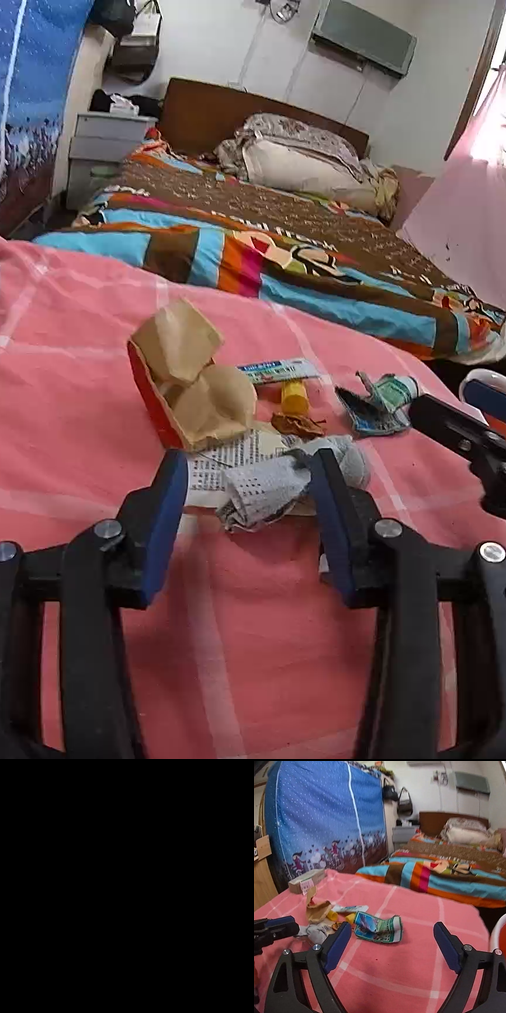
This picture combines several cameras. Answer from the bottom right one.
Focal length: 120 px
Physically, the crushed blue-green carton near [379, 929] is about 6.5 cm in length.
The estimated depth of the crushed blue-green carton near [379, 929] from the camera is 14.7 cm.
